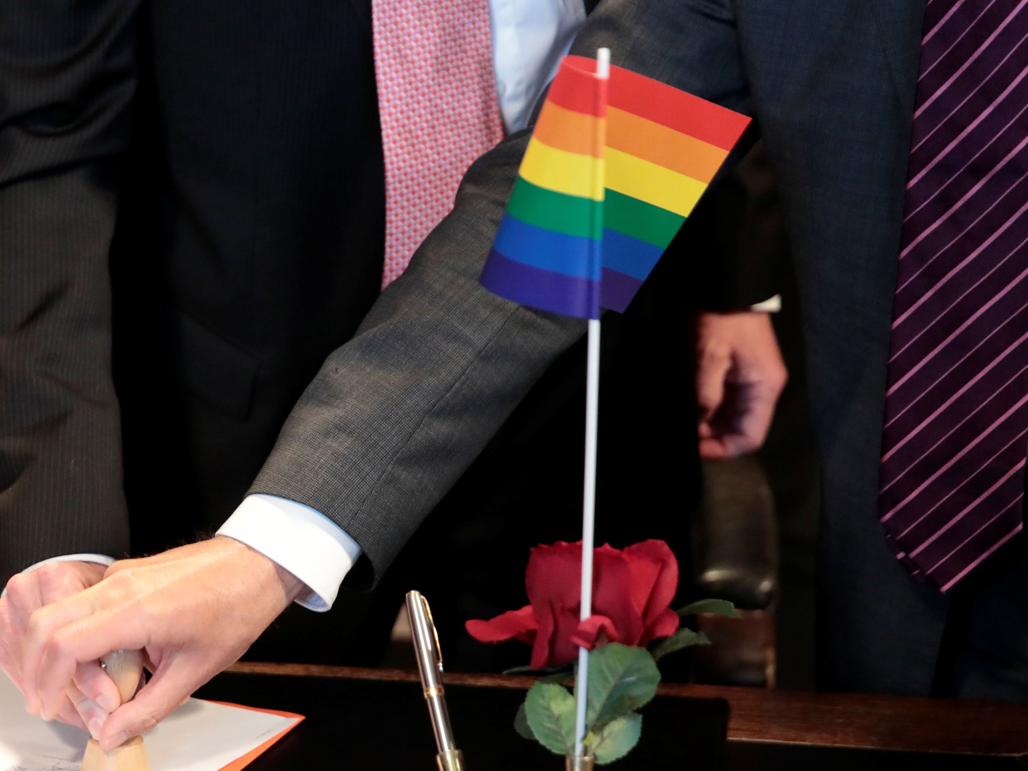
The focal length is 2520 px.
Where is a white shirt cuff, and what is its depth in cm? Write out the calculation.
Position in the image: (297, 545)
Edges: (240, 504), (343, 579)
Apparent size = sqrt((343 - 240)^2 + (579 - 504)^2) = 127 px
Real size ≈ 6.9 cm
Distance from the camera = focal length * real size / apparent size = 2520 * 6.9 / 127 = 136.9 cm
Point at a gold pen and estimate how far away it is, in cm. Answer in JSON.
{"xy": [448, 761], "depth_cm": 117.1}
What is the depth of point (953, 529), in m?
1.406
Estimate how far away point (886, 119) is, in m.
1.385
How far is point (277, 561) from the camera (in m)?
1.335
